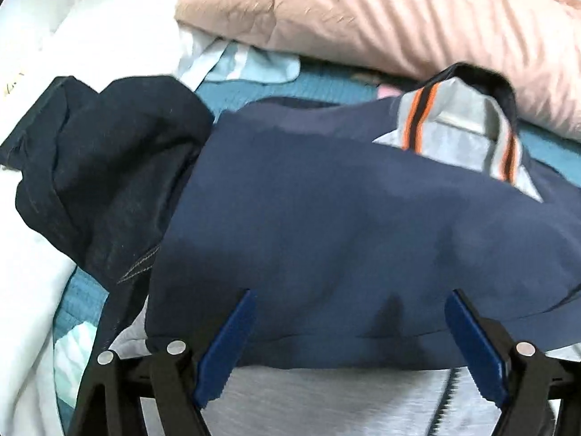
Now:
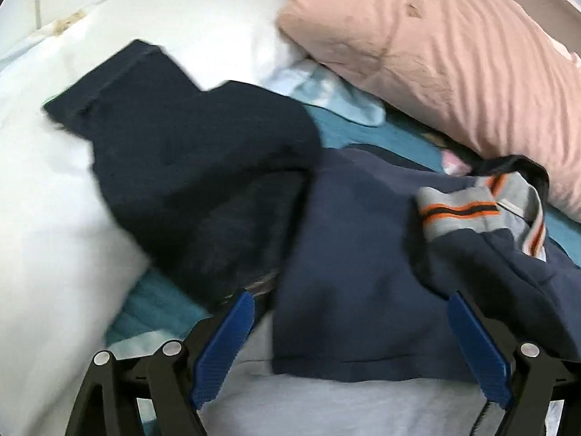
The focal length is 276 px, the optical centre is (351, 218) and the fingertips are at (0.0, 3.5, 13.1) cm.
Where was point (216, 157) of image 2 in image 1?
[89, 148]
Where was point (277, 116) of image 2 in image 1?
[147, 94]
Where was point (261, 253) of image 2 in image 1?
[149, 230]
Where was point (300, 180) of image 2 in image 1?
[186, 149]
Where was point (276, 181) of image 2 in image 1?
[168, 158]
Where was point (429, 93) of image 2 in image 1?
[332, 27]
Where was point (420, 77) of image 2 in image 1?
[316, 14]
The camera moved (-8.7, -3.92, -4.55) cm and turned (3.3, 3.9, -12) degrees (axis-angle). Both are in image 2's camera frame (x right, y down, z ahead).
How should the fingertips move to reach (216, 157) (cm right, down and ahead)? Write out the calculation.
In image 1: (89, 148)
Lens distortion: too large to triangulate
Estimated depth: about 16.0 cm
Right of the camera: about -8.7 cm
Down from the camera: about -4.0 cm
From the fingertips = (right, down, depth) - fingertips = (-8.7, -4.0, 16.0) - (0.0, 3.5, 13.1) = (-8.7, -7.5, 2.9) cm
If I closed now, would that point be between the fingertips? no
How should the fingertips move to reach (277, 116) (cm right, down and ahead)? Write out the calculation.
In image 1: (147, 94)
Lens distortion: too large to triangulate
Estimated depth: about 18.9 cm
Right of the camera: about -5.5 cm
Down from the camera: about -7.6 cm
From the fingertips = (right, down, depth) - fingertips = (-5.5, -7.6, 18.9) - (0.0, 3.5, 13.1) = (-5.5, -11.1, 5.8) cm
If I closed now, would that point be between the fingertips? no
